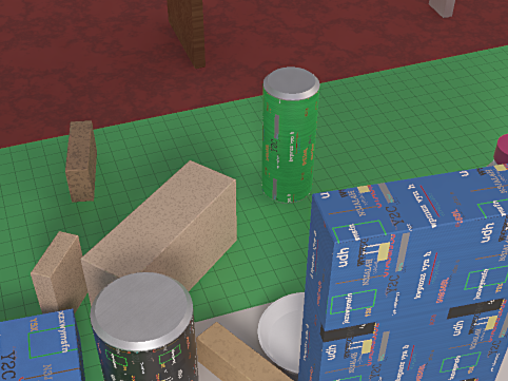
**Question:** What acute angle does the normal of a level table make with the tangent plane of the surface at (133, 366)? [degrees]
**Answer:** 0°

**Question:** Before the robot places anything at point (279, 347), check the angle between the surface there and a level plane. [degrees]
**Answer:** 0°

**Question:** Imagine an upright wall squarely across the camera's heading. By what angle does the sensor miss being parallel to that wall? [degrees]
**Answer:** 41°

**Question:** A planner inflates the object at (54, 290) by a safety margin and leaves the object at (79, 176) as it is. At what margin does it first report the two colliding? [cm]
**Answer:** 11.6 centimeters

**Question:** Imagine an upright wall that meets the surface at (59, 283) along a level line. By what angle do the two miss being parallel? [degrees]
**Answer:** 0°

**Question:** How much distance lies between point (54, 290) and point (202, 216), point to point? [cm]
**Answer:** 14.1 centimeters

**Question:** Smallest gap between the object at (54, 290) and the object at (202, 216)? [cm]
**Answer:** 2.0 centimeters

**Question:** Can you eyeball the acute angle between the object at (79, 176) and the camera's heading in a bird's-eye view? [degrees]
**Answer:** 6°

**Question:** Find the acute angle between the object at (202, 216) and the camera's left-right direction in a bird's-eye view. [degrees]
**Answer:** 57°

